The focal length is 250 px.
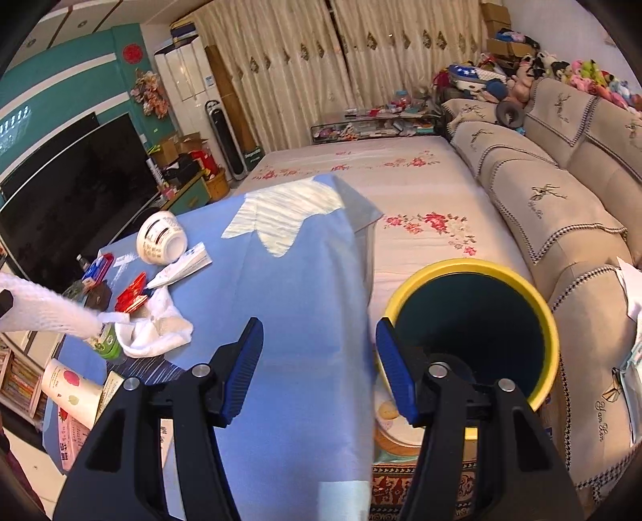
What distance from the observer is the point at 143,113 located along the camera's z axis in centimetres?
158.6

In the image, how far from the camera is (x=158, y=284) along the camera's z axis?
0.304 meters

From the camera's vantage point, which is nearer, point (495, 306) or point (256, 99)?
point (495, 306)

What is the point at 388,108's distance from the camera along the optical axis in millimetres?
2034

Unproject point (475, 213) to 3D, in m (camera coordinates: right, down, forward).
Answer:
(0.785, -0.246, 1.046)

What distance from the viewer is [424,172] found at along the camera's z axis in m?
1.424

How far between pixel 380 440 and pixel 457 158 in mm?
1801

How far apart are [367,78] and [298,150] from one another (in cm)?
111.3

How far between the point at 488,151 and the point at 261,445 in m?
1.500

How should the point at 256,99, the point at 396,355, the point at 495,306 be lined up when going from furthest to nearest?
1. the point at 256,99
2. the point at 495,306
3. the point at 396,355

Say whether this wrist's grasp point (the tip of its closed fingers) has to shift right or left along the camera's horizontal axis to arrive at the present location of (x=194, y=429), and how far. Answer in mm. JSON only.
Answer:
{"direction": "left", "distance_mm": 34}

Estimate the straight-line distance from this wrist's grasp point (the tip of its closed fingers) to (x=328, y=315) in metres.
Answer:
0.114

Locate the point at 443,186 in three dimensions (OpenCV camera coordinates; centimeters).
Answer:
(72.7, -44.5, 127.0)

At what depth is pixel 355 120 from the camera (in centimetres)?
214.1

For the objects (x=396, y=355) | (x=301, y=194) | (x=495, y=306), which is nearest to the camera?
(x=396, y=355)

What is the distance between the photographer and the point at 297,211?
14.74 inches

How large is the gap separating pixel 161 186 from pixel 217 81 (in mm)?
1302

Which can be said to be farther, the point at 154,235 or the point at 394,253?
the point at 394,253

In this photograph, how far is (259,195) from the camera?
16.06 inches

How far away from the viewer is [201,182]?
201.6cm

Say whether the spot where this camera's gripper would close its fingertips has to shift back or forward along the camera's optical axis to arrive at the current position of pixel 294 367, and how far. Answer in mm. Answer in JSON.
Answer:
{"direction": "forward", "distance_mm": 79}

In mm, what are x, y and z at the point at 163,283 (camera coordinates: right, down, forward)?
(-227, 30, 307)

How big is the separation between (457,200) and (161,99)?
266.6 centimetres

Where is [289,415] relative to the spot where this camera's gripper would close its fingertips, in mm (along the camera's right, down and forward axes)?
(-26, 92, 47)

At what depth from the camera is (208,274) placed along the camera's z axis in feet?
1.069

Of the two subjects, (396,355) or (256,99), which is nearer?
(396,355)

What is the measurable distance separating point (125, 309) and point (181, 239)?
15.1 cm
